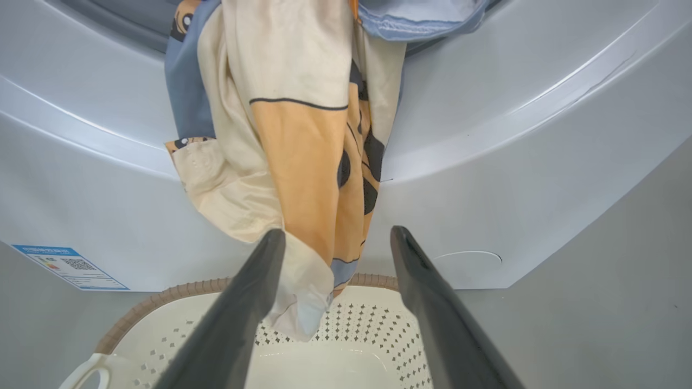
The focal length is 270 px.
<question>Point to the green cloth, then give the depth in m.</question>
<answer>I can't tell, because I don't see any green cloth.</answer>
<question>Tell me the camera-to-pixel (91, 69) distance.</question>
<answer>0.140 m.</answer>
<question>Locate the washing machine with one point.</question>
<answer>(513, 134)</answer>
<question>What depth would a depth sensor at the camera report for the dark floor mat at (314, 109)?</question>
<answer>No dark floor mat in view, so I can't say.</answer>
